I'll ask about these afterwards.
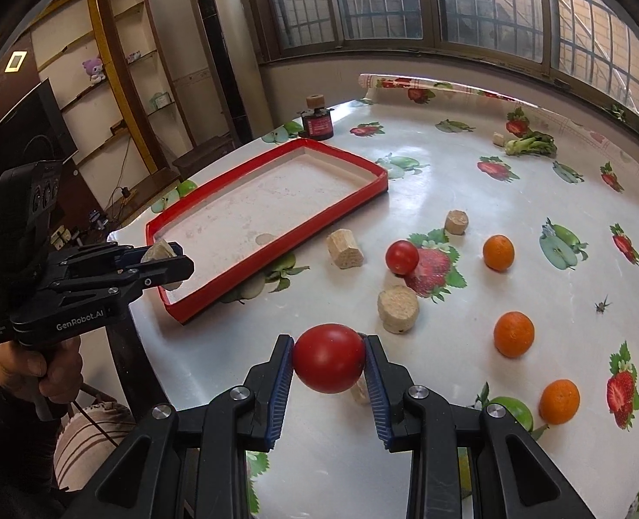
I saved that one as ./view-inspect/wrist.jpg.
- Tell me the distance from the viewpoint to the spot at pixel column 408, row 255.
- 0.226 m.
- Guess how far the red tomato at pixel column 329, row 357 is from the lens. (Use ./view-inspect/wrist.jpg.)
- 0.099 m.
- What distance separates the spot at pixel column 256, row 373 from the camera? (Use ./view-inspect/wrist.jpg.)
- 0.085 m.
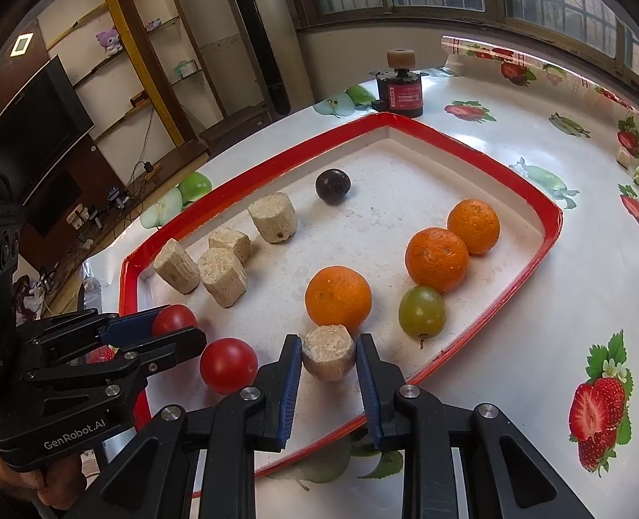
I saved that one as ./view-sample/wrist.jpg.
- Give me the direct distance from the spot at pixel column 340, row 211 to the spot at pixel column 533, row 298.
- 0.153 m.
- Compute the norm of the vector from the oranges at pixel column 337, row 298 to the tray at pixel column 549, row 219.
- 0.159 m.
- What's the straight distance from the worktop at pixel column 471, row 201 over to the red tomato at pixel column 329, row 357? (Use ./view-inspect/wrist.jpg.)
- 0.298 m.
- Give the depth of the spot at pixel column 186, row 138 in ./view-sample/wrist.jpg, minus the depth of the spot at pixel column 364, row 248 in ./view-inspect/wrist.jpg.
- 1.381 m.
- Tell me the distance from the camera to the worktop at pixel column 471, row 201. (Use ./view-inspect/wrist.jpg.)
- 0.297 m.
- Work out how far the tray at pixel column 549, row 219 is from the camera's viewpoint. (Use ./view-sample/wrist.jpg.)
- 0.133 m.
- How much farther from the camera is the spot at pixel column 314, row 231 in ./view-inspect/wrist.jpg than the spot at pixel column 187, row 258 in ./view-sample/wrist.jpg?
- 0.105 m.
